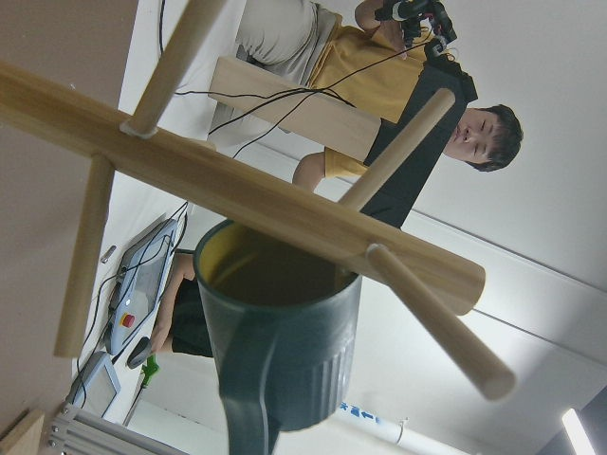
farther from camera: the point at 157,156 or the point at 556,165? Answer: the point at 556,165
